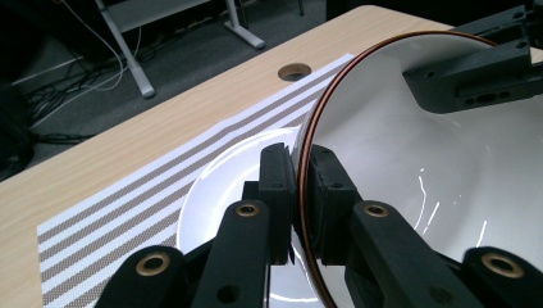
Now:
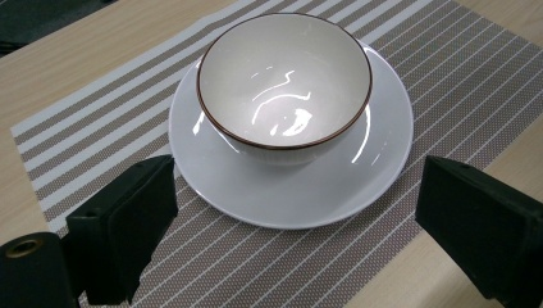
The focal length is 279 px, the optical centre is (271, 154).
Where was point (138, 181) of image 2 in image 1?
on the gripper
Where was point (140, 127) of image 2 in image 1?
[152, 227]
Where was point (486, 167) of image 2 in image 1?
hidden
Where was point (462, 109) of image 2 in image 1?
hidden
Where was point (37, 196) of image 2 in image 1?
[43, 301]
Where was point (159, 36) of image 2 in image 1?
[180, 139]
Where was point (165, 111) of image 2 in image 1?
[177, 211]
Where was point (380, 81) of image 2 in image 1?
hidden
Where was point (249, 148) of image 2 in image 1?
hidden
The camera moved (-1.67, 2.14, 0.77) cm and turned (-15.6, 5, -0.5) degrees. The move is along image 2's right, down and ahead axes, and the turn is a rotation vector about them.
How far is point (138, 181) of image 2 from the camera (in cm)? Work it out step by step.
In image 1: it moves with the camera, so can't triangulate
Depth by eye ~ 7.6 cm
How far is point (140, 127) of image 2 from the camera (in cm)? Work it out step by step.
In image 1: (152, 227)
Lens distortion: small
With the camera's turn undone = (152, 227) rotated by (15.6, -5, 0.5) degrees = (126, 150)
Shift in y = 150 - 127 = 23 px
Pixels from centre = 150 - 154 = -4 px
Depth = (focal length * move down - pixels from centre * move ahead) / shift = (279 * 2.14 - (-4) * 0.77) / 23 = (597.06 - (-3.08)) / 23 = 600.14 / 23 = 26.1 cm
